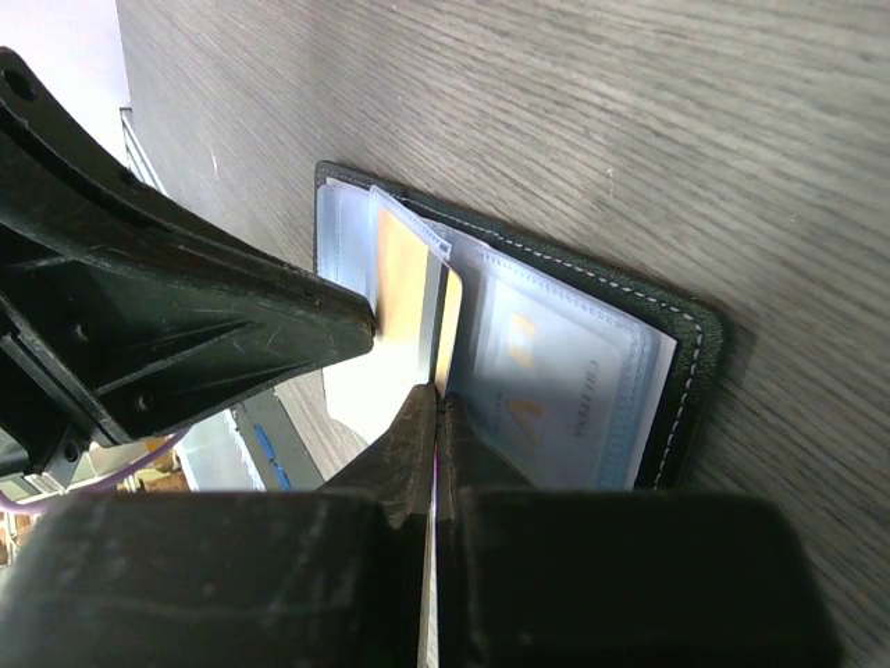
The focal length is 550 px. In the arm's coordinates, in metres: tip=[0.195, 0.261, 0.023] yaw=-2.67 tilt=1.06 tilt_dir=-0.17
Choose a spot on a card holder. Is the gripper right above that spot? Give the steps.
Card holder: pixel (697, 326)
Where the gripper would land: (470, 389)
Error right in the image ≈ 0.065 m
Error up in the image ≈ 0.037 m
Image right, in the arm's axes = (cos(yaw), sin(yaw)) = (cos(-2.67), sin(-2.67)) = (-0.891, -0.454)
Image up, in the arm's axes = (-sin(yaw), cos(yaw)) = (0.454, -0.891)
Move = error right × image right + error up × image up = 0.065 × (-0.891, -0.454) + 0.037 × (0.454, -0.891) = (-0.041, -0.062) m
Goal = tip + move = (0.195, 0.261) + (-0.041, -0.062) = (0.154, 0.199) m
Length of the move = √((-0.041)² + (-0.062)²) = 0.074 m
Lined up (within 0.02 m)? 0.074 ≥ 0.02, so no
